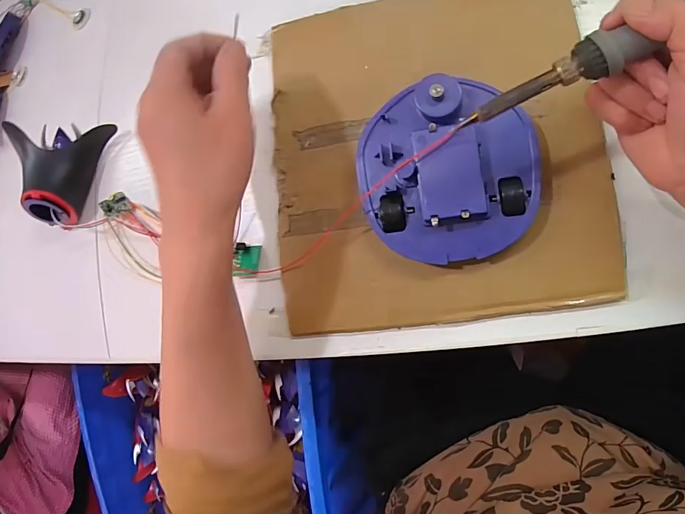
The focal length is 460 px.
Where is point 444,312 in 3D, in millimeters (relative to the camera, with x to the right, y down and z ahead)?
(63, 34, 274)

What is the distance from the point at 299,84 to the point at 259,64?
0.04 meters

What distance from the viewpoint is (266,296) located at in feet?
1.02

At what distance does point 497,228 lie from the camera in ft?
0.82

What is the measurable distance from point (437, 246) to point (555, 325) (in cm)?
8.9

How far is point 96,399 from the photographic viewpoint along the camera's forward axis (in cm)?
59.8

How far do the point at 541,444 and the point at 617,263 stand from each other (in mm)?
165

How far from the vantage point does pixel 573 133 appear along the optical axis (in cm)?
24.7

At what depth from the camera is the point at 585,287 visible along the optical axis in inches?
9.79

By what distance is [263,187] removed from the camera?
31.1cm

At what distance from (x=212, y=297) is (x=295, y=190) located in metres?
0.10

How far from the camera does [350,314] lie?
292 mm

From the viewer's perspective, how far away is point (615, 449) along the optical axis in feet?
1.00

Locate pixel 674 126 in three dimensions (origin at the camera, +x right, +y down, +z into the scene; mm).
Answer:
(153, -66, 166)

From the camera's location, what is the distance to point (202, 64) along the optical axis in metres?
0.24

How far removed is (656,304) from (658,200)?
0.07 m

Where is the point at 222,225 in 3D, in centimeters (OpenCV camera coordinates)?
(-6.3, -1.7, 22.9)
